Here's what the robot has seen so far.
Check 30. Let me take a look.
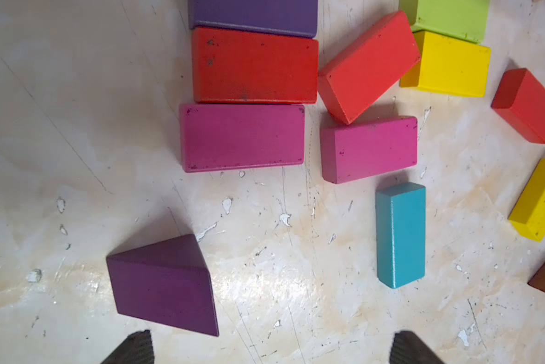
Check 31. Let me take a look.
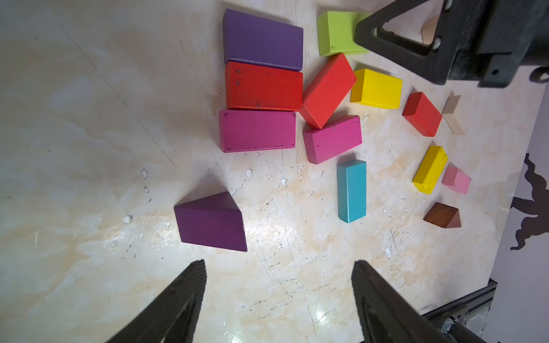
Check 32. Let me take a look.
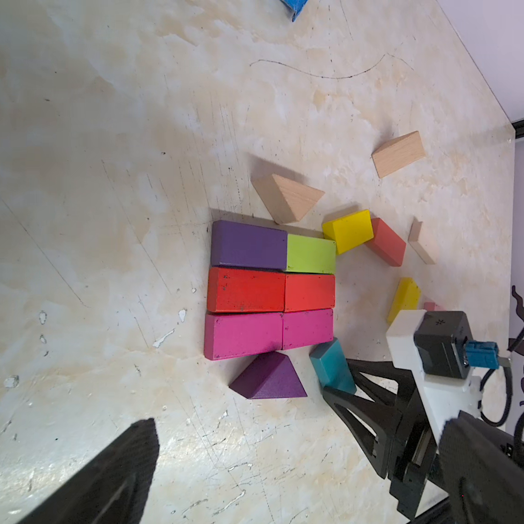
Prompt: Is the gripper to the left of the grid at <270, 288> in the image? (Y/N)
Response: N

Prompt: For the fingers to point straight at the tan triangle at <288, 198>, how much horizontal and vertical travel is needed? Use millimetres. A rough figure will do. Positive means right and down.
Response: (-4, -23)

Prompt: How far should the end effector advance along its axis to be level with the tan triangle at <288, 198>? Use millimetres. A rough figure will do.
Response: 172

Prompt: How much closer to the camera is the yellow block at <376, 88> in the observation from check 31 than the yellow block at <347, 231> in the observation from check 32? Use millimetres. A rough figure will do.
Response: 109

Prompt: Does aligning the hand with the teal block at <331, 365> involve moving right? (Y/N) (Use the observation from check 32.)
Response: Y

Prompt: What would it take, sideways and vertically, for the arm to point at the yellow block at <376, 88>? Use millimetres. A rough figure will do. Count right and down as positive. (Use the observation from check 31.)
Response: (+103, -64)

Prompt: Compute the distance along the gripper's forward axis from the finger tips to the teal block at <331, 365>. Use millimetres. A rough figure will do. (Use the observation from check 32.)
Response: 155

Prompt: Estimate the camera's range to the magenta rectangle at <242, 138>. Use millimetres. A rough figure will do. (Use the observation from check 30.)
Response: 148

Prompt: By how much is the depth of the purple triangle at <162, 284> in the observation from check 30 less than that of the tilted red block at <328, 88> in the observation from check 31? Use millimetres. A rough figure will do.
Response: 38

